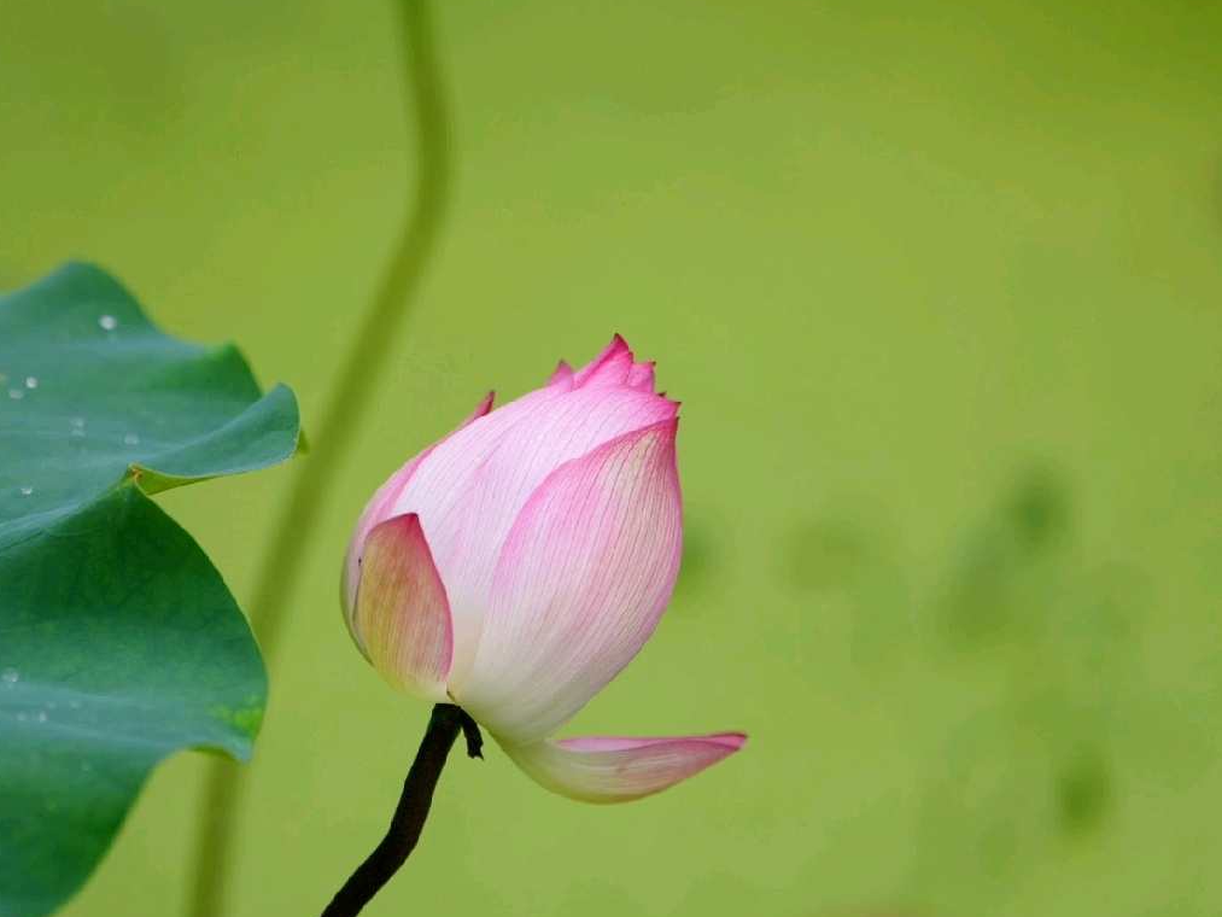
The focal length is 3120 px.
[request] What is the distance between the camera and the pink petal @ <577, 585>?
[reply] 78.0 cm.
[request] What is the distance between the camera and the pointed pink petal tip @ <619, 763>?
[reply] 80.2 cm.
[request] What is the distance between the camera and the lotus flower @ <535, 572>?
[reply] 78.1 cm.
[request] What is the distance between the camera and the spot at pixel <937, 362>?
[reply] 162.1 cm.
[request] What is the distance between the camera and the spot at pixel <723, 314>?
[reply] 165.4 cm.
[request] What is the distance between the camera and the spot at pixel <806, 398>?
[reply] 159.6 cm.
